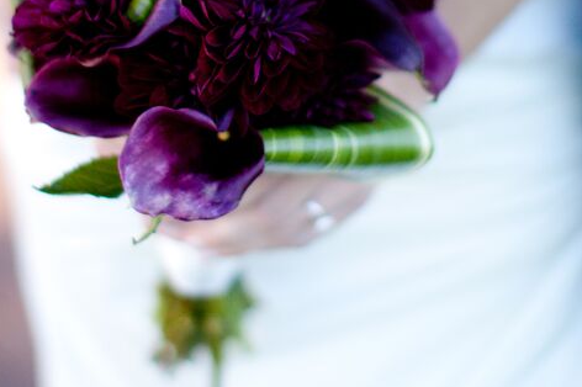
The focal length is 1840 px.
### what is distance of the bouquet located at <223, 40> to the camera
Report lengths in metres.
Looks like 0.881m.

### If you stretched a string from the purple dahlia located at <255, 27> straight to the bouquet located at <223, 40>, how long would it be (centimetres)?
Best guess: 1.7cm.

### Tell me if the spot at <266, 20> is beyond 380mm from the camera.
Yep.

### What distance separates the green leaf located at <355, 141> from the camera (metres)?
Maybe 0.935m.

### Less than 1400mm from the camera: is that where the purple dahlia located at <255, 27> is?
Yep.

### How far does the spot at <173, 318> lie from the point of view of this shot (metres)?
I'd say 1.183m.

